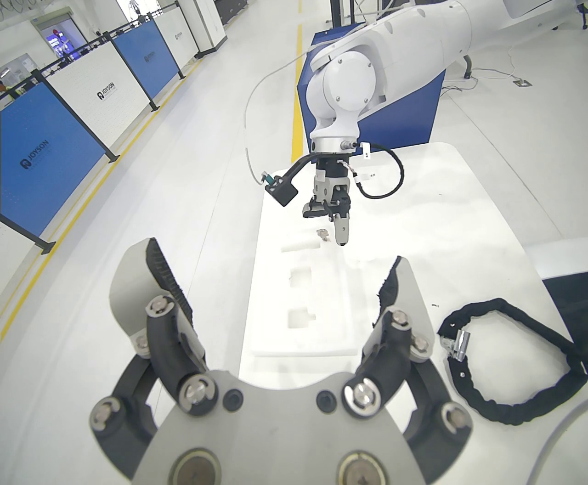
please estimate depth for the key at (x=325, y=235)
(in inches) 20.8 in
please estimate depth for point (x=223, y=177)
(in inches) 75.9 in
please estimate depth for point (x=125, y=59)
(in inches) 122.0 in
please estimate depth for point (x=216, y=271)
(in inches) 53.8 in
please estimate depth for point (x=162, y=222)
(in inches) 70.7 in
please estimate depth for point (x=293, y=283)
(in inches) 19.2 in
